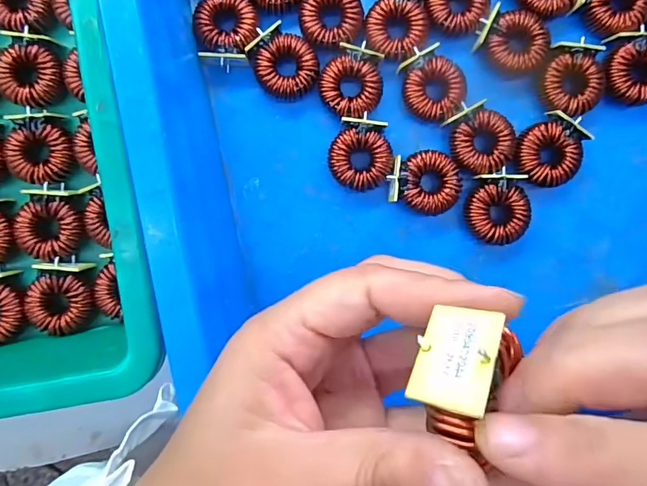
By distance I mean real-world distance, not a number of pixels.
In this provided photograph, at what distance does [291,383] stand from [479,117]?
0.586ft

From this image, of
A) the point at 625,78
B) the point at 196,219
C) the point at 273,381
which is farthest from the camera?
the point at 625,78

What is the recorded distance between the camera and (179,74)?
0.198 metres

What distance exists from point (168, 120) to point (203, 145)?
42 millimetres

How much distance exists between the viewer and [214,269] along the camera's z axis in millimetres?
203

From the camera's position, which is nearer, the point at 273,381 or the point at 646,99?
the point at 273,381

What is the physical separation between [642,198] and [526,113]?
86 millimetres

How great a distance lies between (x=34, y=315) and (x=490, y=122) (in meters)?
0.275

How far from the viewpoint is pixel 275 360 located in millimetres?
138

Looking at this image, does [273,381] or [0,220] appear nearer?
[273,381]

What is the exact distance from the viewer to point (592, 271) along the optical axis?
0.259 m

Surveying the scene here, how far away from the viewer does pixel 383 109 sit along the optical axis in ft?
0.837

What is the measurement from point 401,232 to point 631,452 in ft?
0.584

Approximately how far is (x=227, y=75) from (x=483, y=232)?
0.174m

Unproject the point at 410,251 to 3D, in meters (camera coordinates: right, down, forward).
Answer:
(0.053, 0.004, 0.263)

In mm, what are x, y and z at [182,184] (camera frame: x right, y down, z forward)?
(-58, -25, 182)

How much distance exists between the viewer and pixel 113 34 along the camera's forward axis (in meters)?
0.165

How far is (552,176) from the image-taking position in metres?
0.242

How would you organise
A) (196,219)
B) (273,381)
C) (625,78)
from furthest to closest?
(625,78) → (196,219) → (273,381)

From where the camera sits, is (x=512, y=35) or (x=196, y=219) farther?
(x=512, y=35)

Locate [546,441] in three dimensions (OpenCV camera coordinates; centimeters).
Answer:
(4.7, 4.1, 9.7)

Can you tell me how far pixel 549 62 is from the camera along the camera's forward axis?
236 mm

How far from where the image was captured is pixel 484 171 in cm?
24.1
